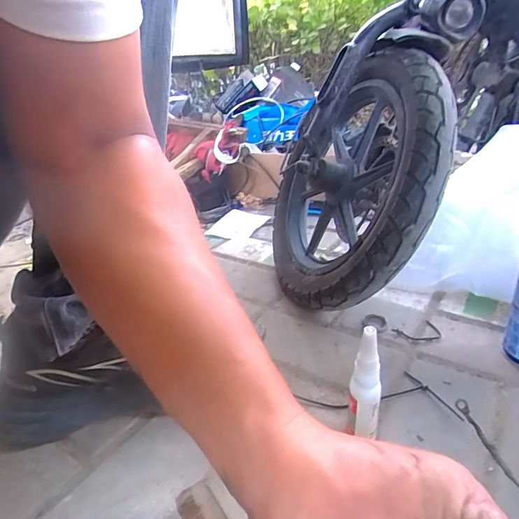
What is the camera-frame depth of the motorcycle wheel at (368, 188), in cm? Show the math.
Edges: (406, 48), (324, 310)
Physical size across the line of sight ≈ 35.4 cm
Size in the image = √((406 − 324)² + (310 − 48)²) = 275 px
Focal length ≈ 420 px
Depth = focal length × physical size / size in the image = 420 × 35.4 / 275 = 54.1 cm
